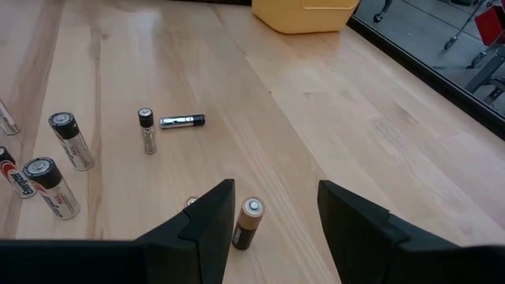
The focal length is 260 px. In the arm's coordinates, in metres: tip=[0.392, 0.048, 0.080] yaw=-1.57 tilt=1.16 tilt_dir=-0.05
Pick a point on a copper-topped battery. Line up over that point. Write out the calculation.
Copper-topped battery: pixel (248, 222)
Going straight down, the gripper lands at: (252, 267)
Offset right in the picture ~ -0.008 m
Offset up in the picture ~ 0.011 m
Picture right, in the arm's axes = (cos(yaw), sin(yaw)) = (cos(-1.57), sin(-1.57)) = (0.001, -1.000)
Picture up, in the arm's axes = (-sin(yaw), cos(yaw)) = (1.000, 0.001)
Move = offset right * picture right + offset up * picture up = -0.008 * (0.001, -1.000) + 0.011 * (1.000, 0.001) = (0.011, 0.008) m
Goal = tip + move = (0.392, 0.048) + (0.011, 0.008) = (0.403, 0.056) m
Distance to move = sqrt(0.011**2 + 0.008**2) = 0.014 m
Lined up already (within 0.02 m)? 0.014 < 0.02, so yes
